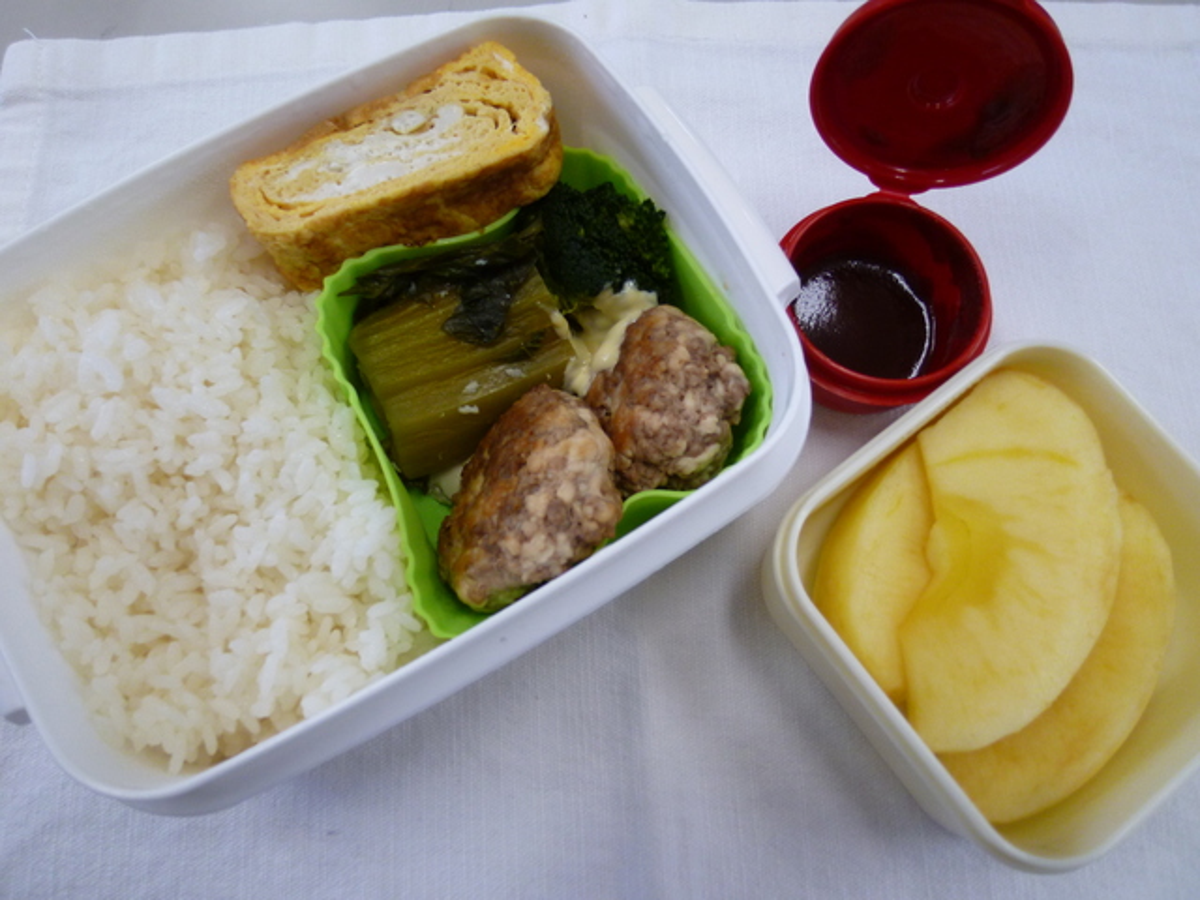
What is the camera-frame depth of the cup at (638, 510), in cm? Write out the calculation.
Edge pixels: (405, 573), (762, 359)
Physical size across the line of sight ≈ 10.7 cm
Size in the image = √((762 - 405)² + (573 - 359)²) = 416 px
Focal length ≈ 830 px
Depth = focal length · physical size / size in the image = 830 · 10.7 / 416 = 21.3 cm
